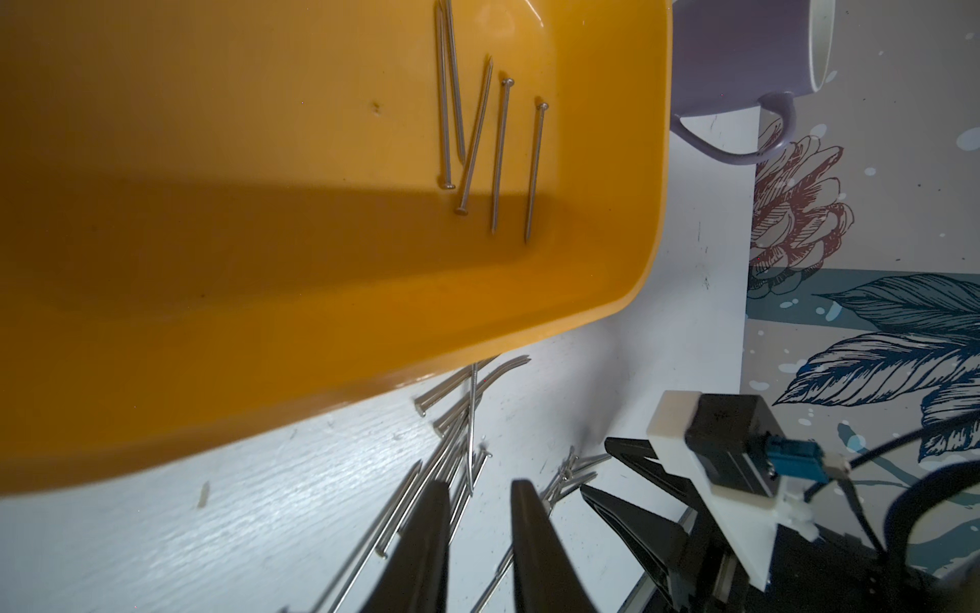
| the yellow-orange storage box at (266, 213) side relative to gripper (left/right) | left |
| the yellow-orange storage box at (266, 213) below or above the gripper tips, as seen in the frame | above |
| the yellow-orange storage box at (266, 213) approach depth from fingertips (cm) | 5.4 |
